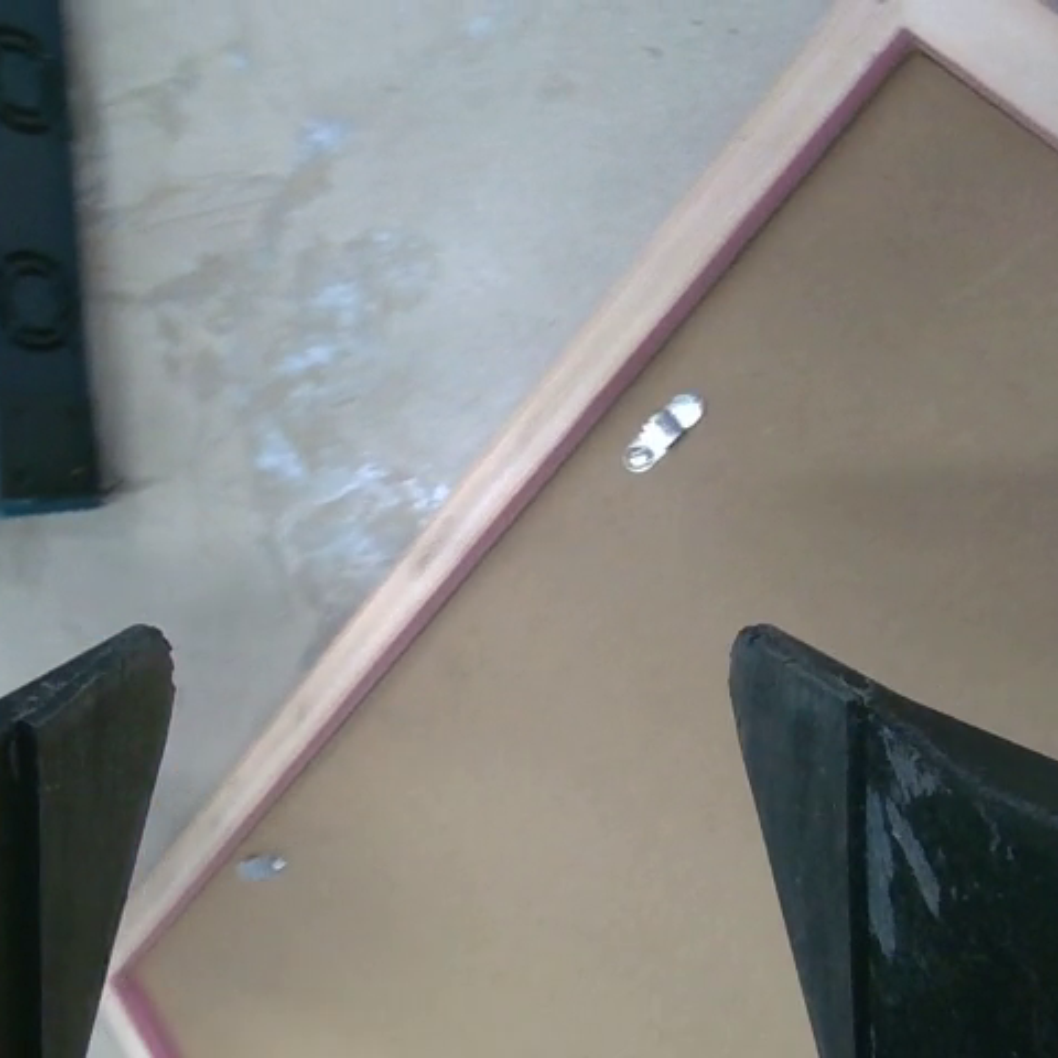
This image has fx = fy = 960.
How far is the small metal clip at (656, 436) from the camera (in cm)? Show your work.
Physical span: about 2.5 cm
Endpoints: (626, 467), (696, 397)
Apparent span = sqrt((696 - 626)^2 + (467 - 397)^2) = 99 px
Distance = focal length * physical span / apparent span = 960 * 2.5 / 99 = 24.2 cm
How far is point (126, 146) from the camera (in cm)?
34.8
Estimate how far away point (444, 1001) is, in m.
0.30
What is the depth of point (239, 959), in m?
0.36
